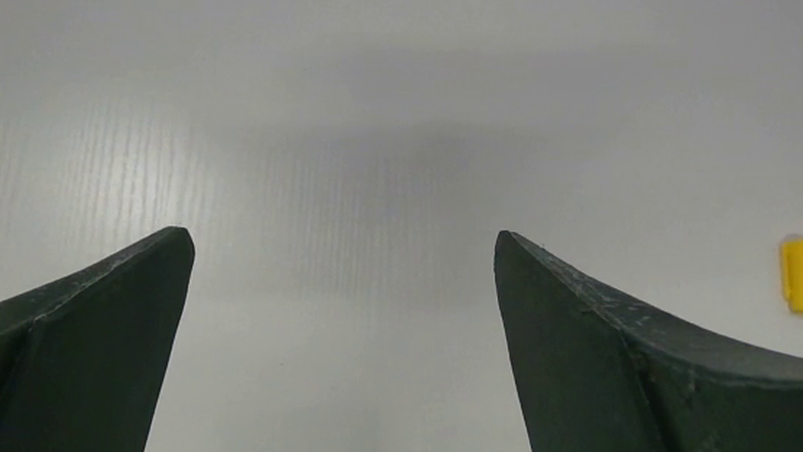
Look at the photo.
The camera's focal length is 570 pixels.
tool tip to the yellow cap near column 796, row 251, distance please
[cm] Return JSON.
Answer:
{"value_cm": 30}
